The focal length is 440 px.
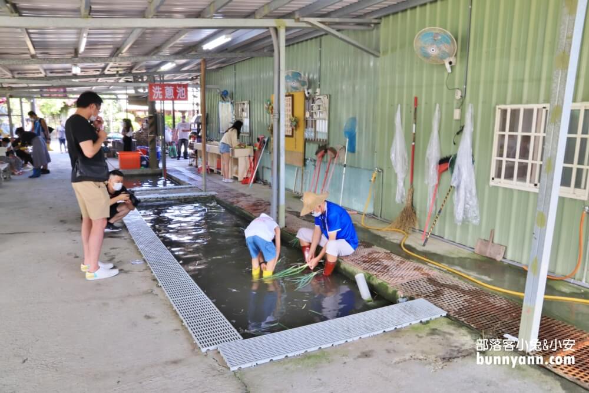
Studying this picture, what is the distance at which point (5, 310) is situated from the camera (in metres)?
3.84

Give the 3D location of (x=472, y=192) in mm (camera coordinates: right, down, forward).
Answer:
(2177, -43, 5383)

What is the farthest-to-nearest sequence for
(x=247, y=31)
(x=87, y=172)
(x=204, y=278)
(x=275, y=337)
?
1. (x=247, y=31)
2. (x=204, y=278)
3. (x=87, y=172)
4. (x=275, y=337)

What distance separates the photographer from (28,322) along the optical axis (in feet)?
11.9

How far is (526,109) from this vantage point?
4.79 m

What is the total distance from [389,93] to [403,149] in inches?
37.3

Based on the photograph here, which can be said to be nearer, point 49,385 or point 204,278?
point 49,385

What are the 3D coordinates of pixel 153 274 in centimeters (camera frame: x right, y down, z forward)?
(-154, 85, 480)

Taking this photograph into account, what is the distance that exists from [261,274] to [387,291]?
59.9 inches

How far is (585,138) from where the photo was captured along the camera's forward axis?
14.1 ft

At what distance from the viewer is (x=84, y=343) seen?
330 centimetres

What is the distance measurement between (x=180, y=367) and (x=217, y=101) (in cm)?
1283

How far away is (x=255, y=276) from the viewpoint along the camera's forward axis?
5.11 metres

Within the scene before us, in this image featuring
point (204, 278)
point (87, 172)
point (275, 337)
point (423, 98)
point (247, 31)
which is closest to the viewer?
point (275, 337)

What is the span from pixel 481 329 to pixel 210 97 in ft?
45.6

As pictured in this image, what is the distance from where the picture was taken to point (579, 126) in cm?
428

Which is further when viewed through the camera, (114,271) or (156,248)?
(156,248)

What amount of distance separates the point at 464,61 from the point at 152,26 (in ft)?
13.0

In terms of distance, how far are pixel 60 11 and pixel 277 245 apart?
176 inches

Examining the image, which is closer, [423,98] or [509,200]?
[509,200]

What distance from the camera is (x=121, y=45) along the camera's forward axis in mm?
9148

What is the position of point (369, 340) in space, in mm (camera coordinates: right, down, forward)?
(579, 1114, 3389)

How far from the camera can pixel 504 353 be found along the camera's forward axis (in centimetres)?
318
